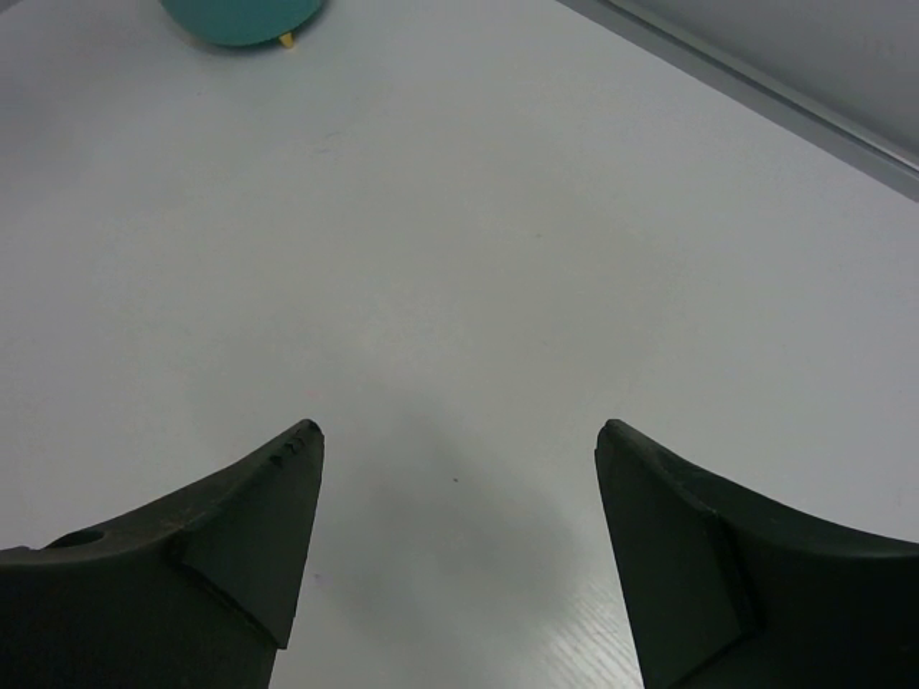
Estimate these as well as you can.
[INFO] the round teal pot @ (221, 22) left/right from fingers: 18 centimeters to the left
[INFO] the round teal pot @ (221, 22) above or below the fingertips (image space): above
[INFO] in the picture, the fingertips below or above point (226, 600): above
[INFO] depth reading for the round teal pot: 43 centimeters
